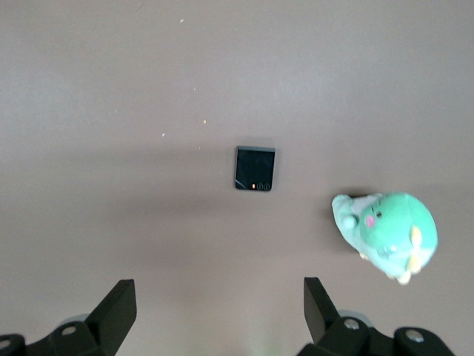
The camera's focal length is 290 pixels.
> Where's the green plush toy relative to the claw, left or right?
right
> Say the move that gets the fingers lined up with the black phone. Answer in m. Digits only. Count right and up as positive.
(0.044, 0.035)
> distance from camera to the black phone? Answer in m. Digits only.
0.546
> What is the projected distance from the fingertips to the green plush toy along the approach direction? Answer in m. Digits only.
0.234
